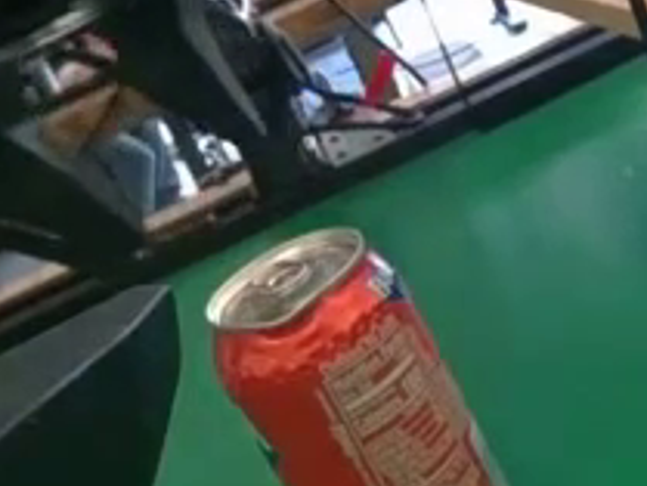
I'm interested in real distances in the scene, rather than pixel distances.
distance the spot at pixel (196, 382) and the spot at pixel (633, 91)
Roughly 35.8 centimeters.
What's the distance to the spot at pixel (196, 382) from the camera position?
Roughly 59.8 centimeters.
At what distance from the camera does the spot at pixel (1, 41) appear?
Roughly 35.0 centimeters.
Guess how far the spot at pixel (577, 239) is from the lens.
Roughly 53.9 centimeters.
Find out if the spot at pixel (552, 348) is farther than 90 centimeters from the camera
(yes/no)
No.
what is distance of the spot at pixel (633, 91) to the camera
Roughly 69.0 centimeters.
Checking: how far is the spot at pixel (221, 78) from my camera right now?
Roughly 41.5 centimeters.
